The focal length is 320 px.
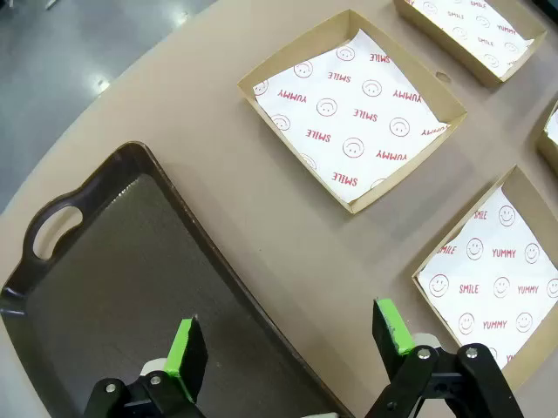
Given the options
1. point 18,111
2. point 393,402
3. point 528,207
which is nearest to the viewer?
point 393,402

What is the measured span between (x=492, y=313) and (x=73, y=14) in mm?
1938

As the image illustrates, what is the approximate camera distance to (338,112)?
10.09 inches

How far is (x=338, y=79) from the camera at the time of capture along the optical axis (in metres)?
0.261

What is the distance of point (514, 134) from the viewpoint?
0.764 feet

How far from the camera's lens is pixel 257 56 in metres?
0.280

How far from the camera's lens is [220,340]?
0.785 feet

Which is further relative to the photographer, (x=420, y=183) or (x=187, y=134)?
(x=187, y=134)

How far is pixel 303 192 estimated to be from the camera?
252 millimetres

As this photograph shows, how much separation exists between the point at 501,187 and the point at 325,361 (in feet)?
0.692

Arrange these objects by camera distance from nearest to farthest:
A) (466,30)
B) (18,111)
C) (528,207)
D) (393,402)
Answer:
(393,402), (528,207), (466,30), (18,111)

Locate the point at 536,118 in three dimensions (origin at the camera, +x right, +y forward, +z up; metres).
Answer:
(0.259, 0.231, 0.095)

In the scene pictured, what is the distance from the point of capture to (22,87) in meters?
1.142

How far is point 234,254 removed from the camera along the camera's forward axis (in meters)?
0.252

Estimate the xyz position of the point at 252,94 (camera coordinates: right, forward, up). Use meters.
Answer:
(-0.023, 0.266, 0.105)

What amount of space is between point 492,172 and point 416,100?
9.3cm

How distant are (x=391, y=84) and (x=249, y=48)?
0.140 metres

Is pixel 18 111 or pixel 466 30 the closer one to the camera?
pixel 466 30

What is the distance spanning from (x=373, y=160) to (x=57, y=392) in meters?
0.406

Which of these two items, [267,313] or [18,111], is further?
[18,111]

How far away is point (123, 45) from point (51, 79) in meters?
0.430

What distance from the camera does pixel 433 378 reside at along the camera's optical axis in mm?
83

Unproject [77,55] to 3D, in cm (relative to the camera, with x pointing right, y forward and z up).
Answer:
(-90.6, 108.7, 71.0)
